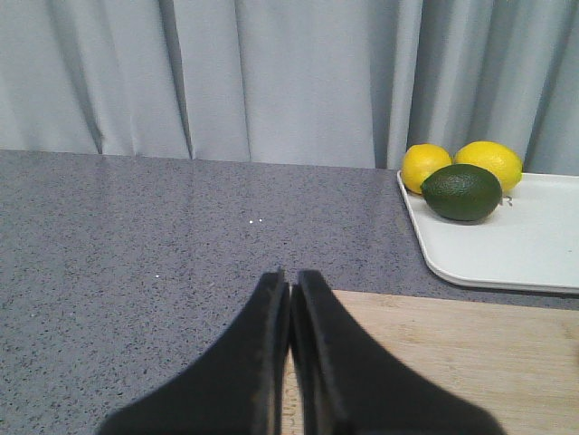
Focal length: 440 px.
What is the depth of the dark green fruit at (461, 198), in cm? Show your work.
Real size ≈ 6.4 cm
Endpoints: (461, 164), (461, 220)
Size in the image = 220 − 164 = 56 px
Distance from the camera = focal length × real size ÷ size in the image = 440 × 6.4 ÷ 56 = 50.3 cm
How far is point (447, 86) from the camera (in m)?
0.63
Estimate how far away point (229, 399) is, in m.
0.06
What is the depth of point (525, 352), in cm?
32.5
